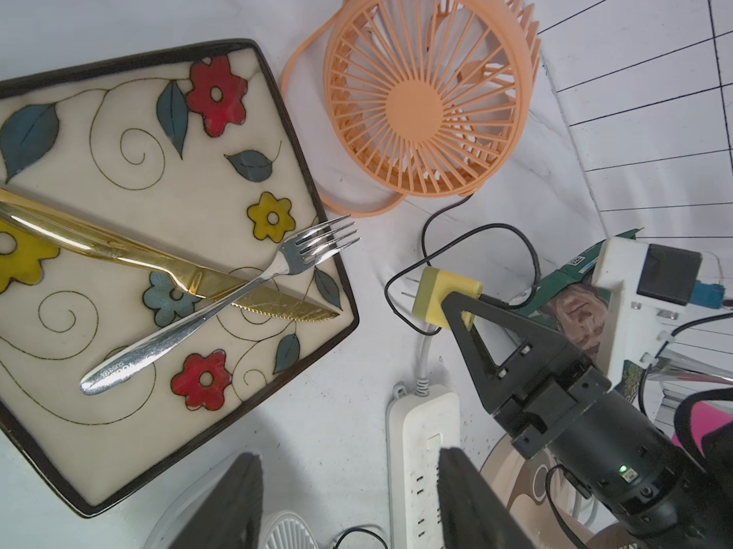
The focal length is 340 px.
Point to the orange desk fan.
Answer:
[424,94]

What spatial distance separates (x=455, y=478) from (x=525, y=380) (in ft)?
0.53

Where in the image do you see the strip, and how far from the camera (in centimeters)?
[420, 439], 35.4 centimeters

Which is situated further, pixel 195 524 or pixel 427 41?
pixel 427 41

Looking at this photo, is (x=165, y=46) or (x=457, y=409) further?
(x=457, y=409)

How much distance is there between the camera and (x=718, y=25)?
345mm

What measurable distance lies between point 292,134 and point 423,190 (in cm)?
10.0

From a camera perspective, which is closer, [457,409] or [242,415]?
[242,415]

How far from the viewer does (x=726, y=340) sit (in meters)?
0.66

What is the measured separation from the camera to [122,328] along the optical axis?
0.621 feet

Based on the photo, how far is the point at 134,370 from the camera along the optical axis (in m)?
0.19

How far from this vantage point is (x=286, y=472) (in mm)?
289

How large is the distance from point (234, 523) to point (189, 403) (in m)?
0.18

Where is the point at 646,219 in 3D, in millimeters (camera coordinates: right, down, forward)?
(389, -73, 532)

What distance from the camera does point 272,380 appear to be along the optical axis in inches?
10.00

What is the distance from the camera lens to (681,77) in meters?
0.39

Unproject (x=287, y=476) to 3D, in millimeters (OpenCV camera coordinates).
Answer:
(-68, 160, 290)

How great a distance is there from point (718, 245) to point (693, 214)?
55 millimetres

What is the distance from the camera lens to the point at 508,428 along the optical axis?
227 millimetres
